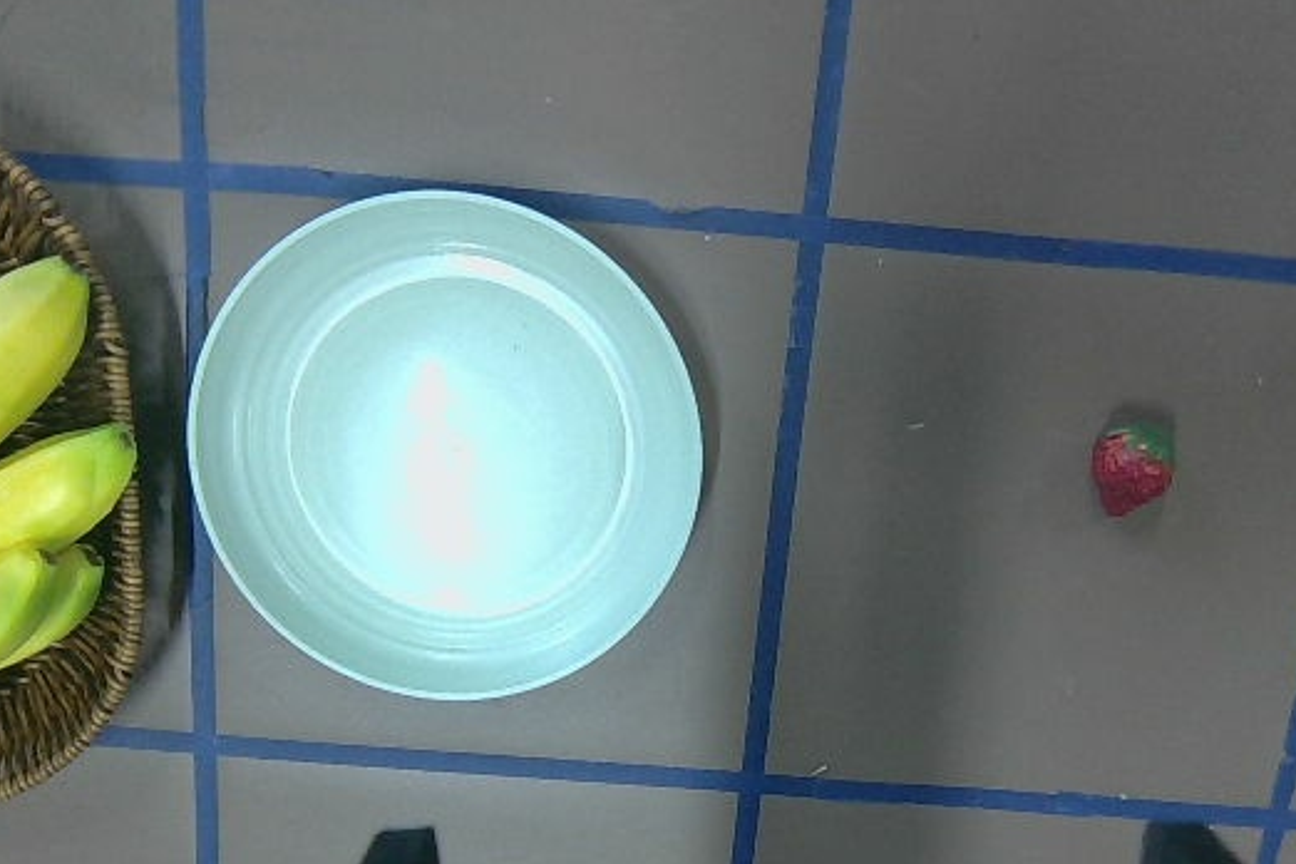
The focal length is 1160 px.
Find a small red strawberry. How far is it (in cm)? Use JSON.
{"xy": [1135, 460], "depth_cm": 45.3}
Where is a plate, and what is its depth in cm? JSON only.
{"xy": [445, 423], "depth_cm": 46.3}
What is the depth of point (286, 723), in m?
0.502
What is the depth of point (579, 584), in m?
0.475
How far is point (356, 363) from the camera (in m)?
0.455
